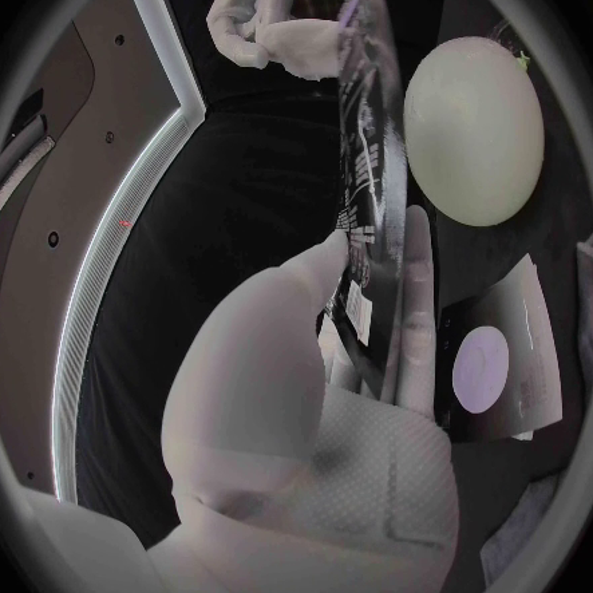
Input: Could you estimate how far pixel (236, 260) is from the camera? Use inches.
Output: Approximately 30.4 in.
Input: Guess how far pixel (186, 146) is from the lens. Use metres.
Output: Approximately 1.124 m.
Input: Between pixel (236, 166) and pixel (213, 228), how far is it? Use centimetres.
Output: Approximately 35.1 cm.
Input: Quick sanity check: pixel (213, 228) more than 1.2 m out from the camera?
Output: No.
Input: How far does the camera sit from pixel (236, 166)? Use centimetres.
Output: Approximately 92.9 cm.
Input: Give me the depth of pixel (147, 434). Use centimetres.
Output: Approximately 59.6 cm.
